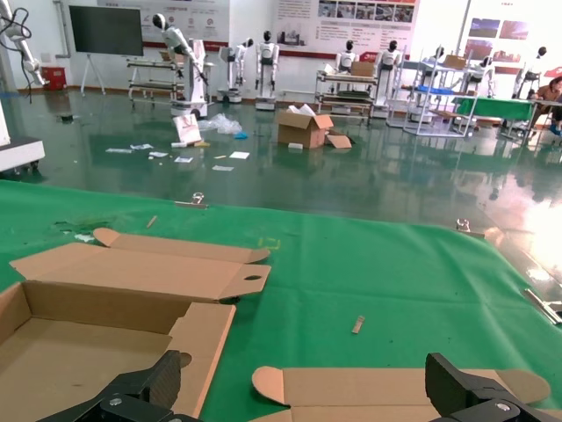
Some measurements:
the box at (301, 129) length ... 58 centimeters
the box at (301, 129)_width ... 34 centimeters
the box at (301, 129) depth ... 407 centimeters
